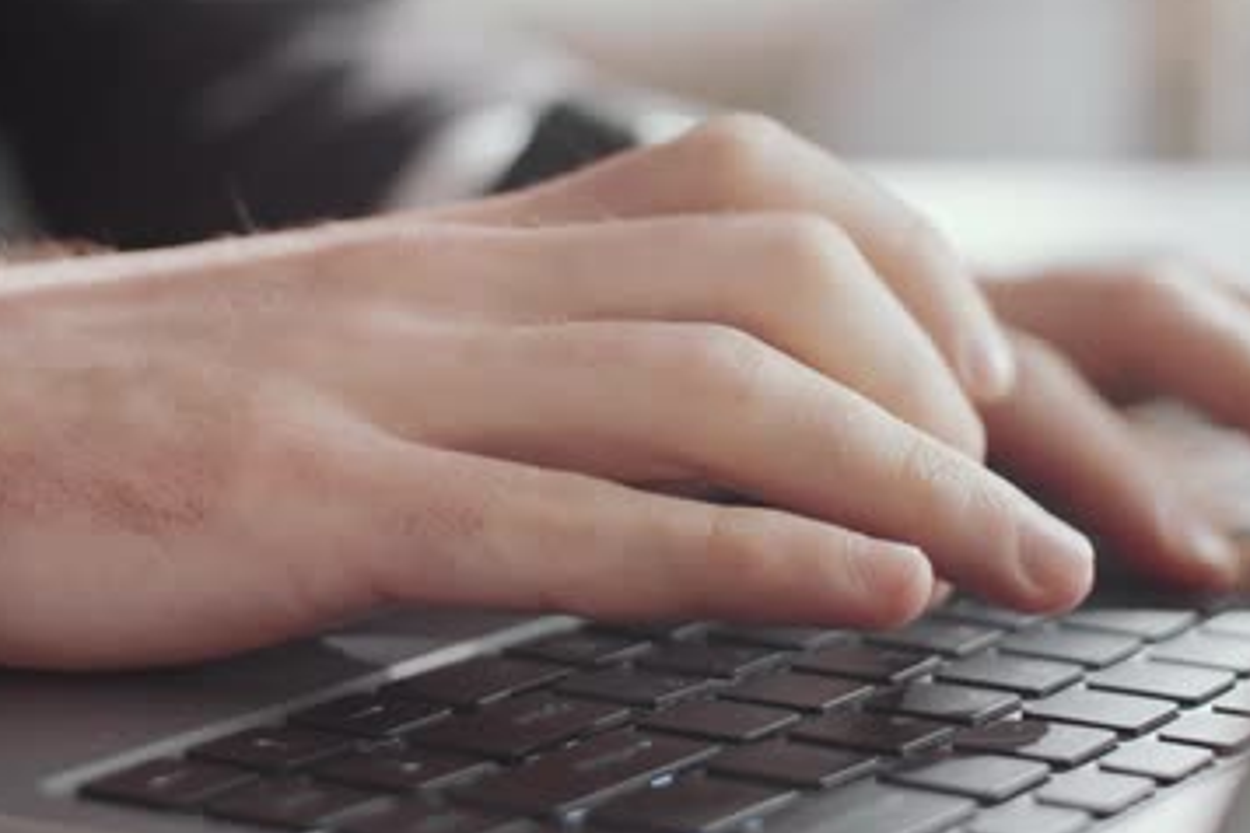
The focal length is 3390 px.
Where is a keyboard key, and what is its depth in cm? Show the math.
Position in the image: (586, 771)
Opposite edges: (463, 799), (712, 747)
Apparent size = √((712 − 463)² + (799 − 747)²) = 254 px
True size ≈ 3.3 cm
Distance from the camera = focal length × true size / apparent size = 3390 × 3.3 / 254 = 44.0 cm
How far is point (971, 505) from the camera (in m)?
0.491
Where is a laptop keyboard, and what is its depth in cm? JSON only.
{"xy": [765, 750], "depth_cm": 44.6}
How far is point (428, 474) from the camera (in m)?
0.495
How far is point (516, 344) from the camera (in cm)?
51.6
